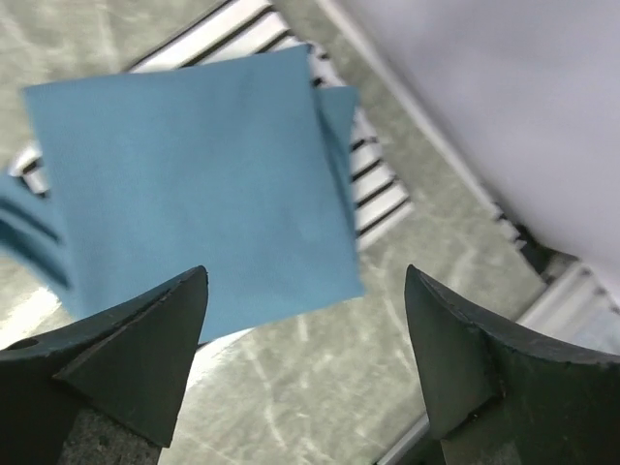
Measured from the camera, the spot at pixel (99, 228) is 24 centimeters away.
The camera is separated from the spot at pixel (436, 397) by 11 centimeters.
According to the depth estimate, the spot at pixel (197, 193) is 25 centimeters from the camera.
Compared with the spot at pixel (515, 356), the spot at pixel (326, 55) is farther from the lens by 22 centimeters.
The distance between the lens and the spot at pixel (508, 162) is 30 centimeters.
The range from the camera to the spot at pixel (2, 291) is 27 centimeters.
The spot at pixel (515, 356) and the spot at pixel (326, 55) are 26 centimeters apart.
